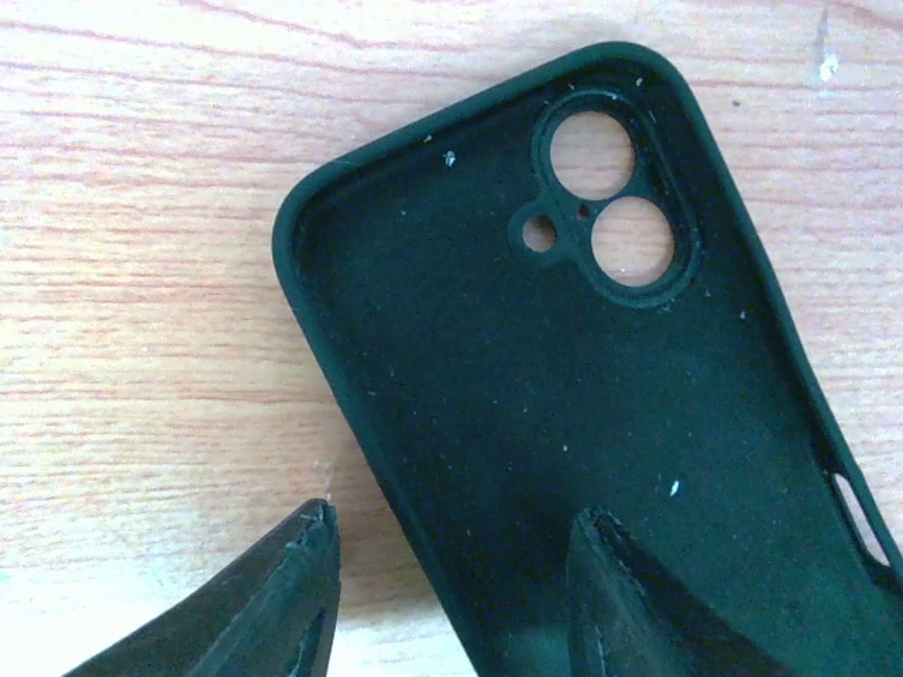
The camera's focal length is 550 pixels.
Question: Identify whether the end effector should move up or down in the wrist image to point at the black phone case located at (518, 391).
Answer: up

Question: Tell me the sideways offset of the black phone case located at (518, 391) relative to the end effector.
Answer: 0.4 in right

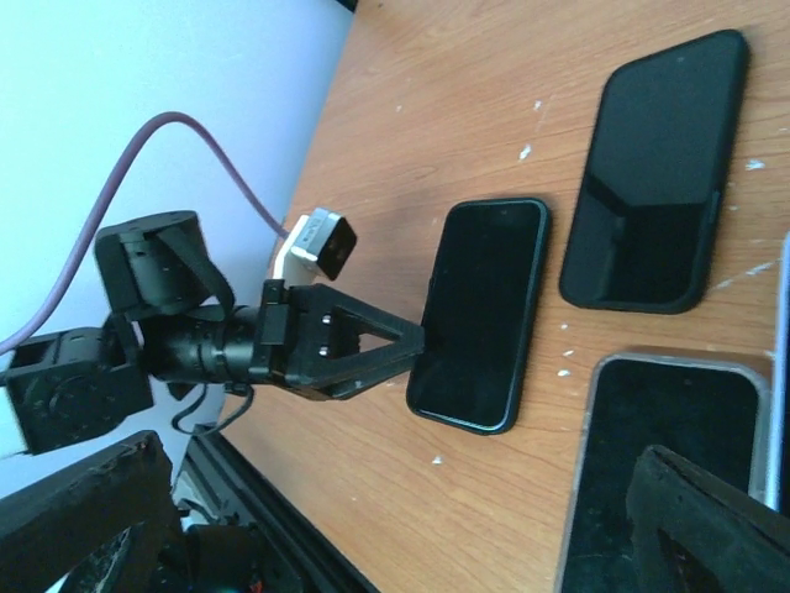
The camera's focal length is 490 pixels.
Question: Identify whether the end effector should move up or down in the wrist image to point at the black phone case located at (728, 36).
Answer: up

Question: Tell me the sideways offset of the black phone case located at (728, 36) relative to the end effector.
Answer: 6.5 in right

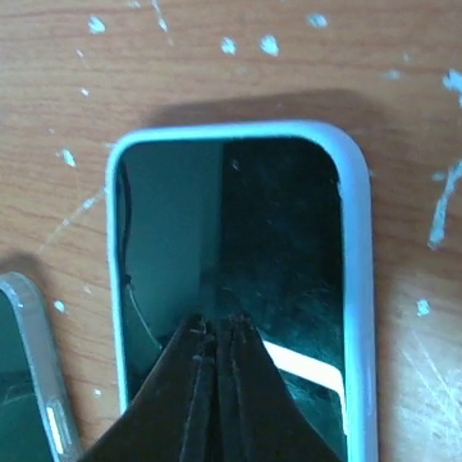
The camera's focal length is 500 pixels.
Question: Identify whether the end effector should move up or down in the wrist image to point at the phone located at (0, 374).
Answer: down

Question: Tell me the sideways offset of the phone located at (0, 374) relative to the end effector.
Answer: 3.3 in left

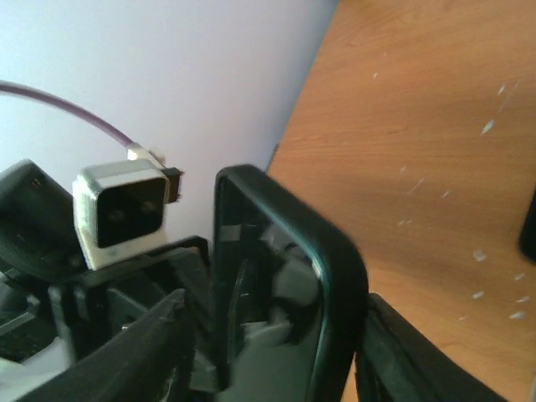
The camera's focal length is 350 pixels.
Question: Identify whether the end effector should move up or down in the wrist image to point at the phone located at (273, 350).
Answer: down

